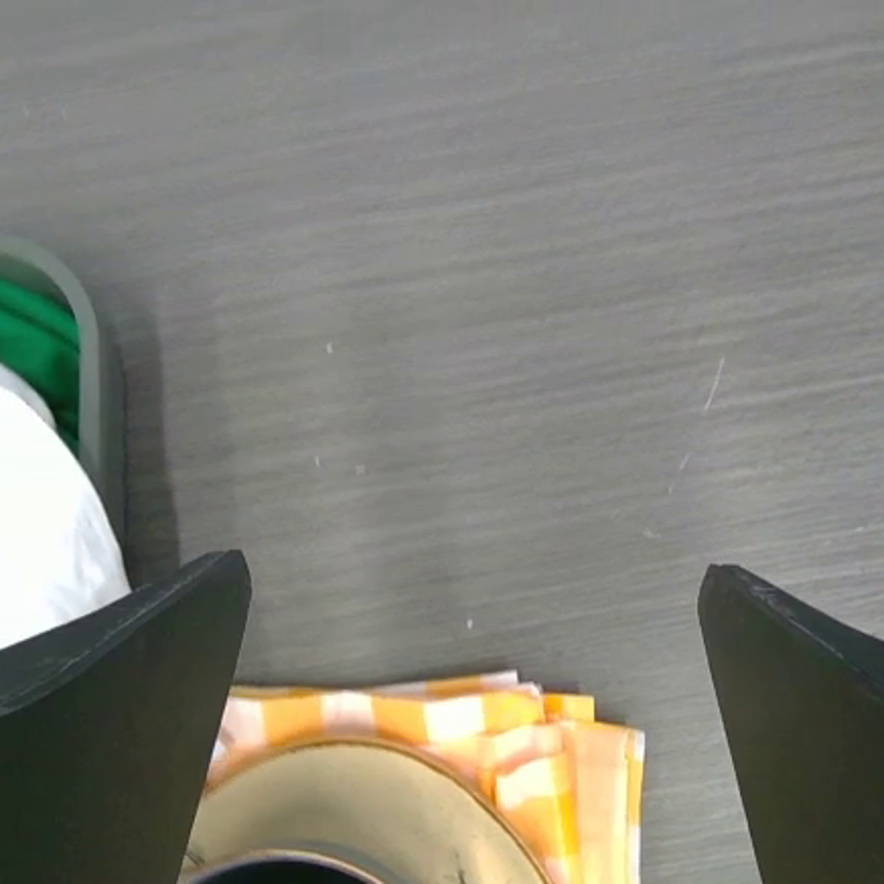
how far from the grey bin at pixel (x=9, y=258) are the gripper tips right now 0.306 meters
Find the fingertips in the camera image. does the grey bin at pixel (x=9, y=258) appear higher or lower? higher
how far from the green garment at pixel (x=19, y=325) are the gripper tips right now 0.300 meters
